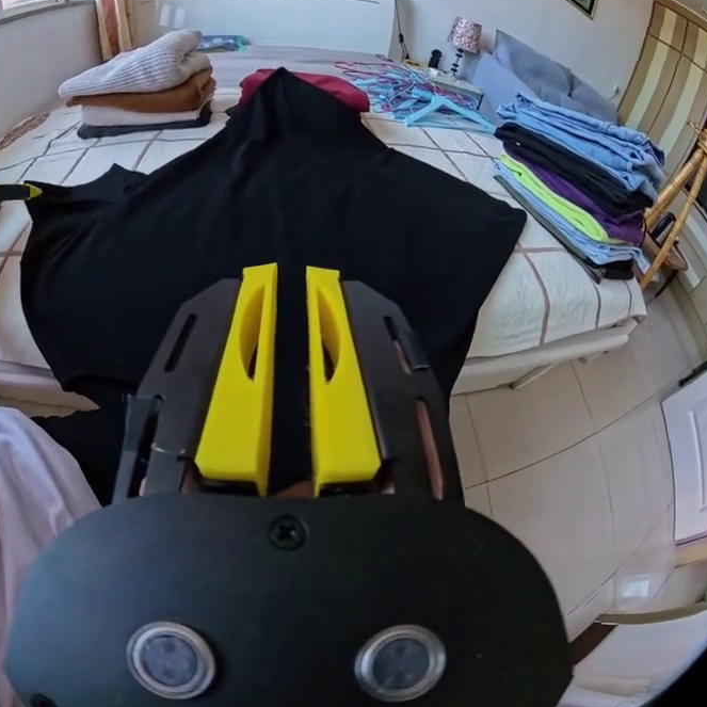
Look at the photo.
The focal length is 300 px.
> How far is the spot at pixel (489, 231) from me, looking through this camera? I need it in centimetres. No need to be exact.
About 51 cm.
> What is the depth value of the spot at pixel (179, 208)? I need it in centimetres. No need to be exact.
About 37 cm from the camera.
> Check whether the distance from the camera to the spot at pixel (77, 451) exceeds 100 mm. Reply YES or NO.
YES.
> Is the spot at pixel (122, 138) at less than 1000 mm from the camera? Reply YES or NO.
YES.
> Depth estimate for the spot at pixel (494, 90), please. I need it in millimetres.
Estimated at 1494 mm.
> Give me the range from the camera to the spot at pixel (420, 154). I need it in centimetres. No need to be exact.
Its depth is about 65 cm.
